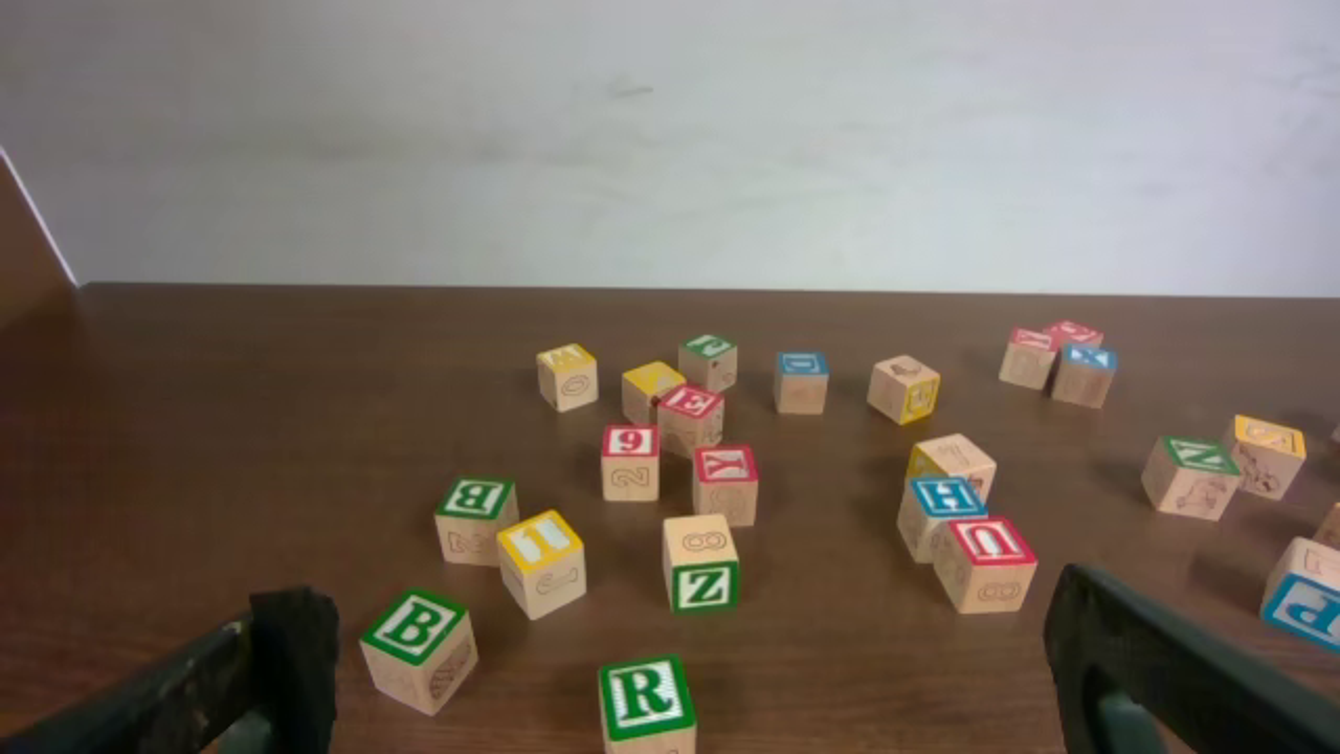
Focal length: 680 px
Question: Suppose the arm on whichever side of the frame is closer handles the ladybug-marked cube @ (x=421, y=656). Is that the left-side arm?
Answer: Yes.

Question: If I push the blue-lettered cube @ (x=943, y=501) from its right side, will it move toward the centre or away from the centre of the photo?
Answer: Toward the centre.

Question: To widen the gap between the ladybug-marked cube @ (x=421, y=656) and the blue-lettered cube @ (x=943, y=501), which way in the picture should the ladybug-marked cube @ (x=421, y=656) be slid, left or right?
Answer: Left.

